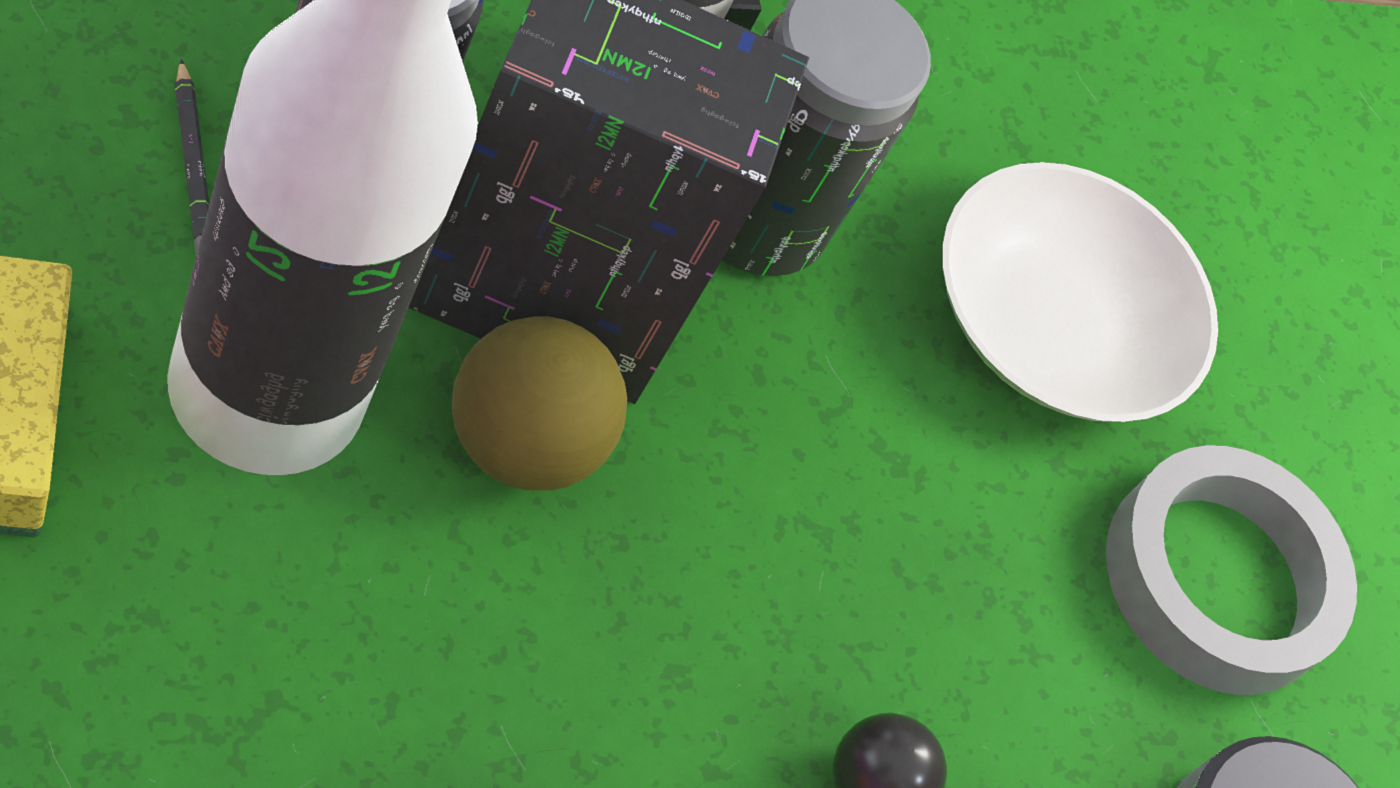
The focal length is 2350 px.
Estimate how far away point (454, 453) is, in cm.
91.4
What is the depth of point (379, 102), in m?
0.711
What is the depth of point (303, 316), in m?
0.789
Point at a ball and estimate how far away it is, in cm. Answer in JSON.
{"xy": [539, 403], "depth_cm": 86.4}
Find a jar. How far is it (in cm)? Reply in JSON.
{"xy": [832, 125], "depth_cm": 91.1}
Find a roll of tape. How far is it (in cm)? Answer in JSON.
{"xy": [1182, 621], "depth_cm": 95.4}
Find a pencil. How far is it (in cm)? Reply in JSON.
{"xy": [192, 152], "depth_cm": 93.5}
